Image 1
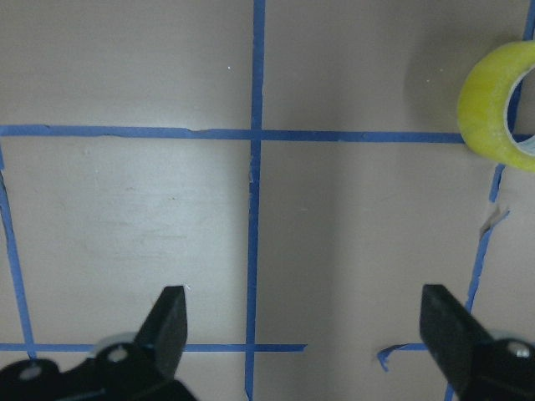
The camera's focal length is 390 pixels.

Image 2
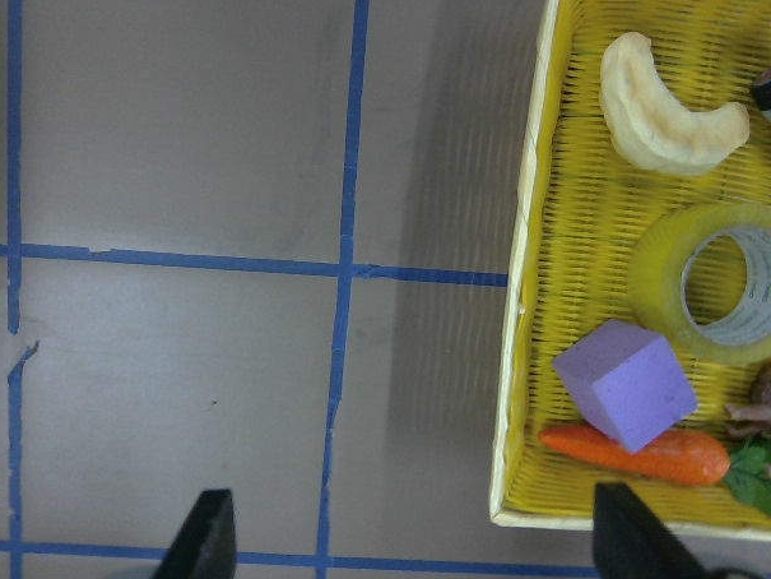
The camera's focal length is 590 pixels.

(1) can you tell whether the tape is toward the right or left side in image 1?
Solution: Right
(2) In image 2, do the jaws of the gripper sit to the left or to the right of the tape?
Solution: Left
